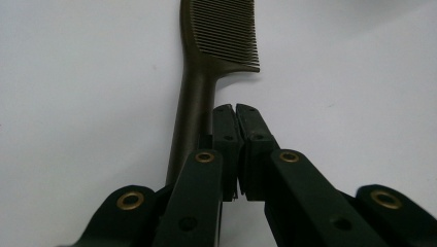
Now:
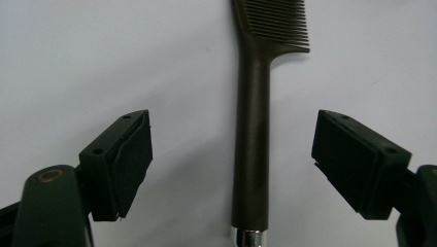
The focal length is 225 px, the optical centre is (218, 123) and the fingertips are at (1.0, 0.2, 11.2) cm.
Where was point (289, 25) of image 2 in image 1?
[238, 46]
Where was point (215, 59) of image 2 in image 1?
[161, 76]
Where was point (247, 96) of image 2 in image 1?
[187, 109]
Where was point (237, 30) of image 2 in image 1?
[184, 47]
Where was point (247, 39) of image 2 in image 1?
[192, 55]
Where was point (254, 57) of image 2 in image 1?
[197, 71]
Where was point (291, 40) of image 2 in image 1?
[240, 60]
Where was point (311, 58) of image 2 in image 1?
[264, 79]
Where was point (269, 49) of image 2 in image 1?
[215, 66]
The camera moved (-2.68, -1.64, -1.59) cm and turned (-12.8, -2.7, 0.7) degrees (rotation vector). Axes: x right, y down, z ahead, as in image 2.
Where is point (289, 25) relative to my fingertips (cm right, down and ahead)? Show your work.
In image 1: (238, 46)
Lens distortion: small
Corrected for the turn = (238, 46) rotated by (12.8, 2.7, -0.7) degrees = (250, -17)
Shift in y = -17 - 25 = -42 px
Pixels from centre = -17 - 123 = -140 px
Depth = (focal length × move down - pixels from centre × move ahead) / shift = (225 × (-1.64) - (-140) × (-1.59)) / (-42) = (-369 - 222.6) / (-42) = -591.6 / (-42) = 14.1 cm
Right of the camera = (x - centre x) × depth / focal length = (289 - 218) × 14.1 / 225 = 4.4 cm
Down from the camera = (y - centre y) × depth / focal length = (25 - 123) × 14.1 / 225 = -6.1 cm
From the fingertips = (right, down, depth) - fingertips = (4.4, -6.1, 14.1) - (1.0, 0.2, 11.2) = (3.4, -6.3, 2.9) cm
Between the fingers? no
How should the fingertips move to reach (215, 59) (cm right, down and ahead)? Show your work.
In image 1: (161, 76)
Lens distortion: small
Corrected for the turn = (161, 76) rotated by (12.8, 2.7, -0.7) degrees = (167, 22)
Shift in x = 167 - 215 = -48 px
Pixels from centre = 167 - 218 = -51 px
Depth = (focal length × move right - pixels from centre × move ahead) / shift = (225 × (-2.68) - (-51) × (-1.59)) / (-48) = (-603 - 81.09) / (-48) = -684.09 / (-48) = 14.3 cm
Right of the camera = (x - centre x) × depth / focal length = (215 - 218) × 14.3 / 225 = -0.2 cm
Down from the camera = (y - centre y) × depth / focal length = (59 - 123) × 14.3 / 225 = -4.1 cm
From the fingertips = (right, down, depth) - fingertips = (-0.2, -4.1, 14.3) - (1.0, 0.2, 11.2) = (-1.2, -4.3, 3.1) cm
Between the fingers? no
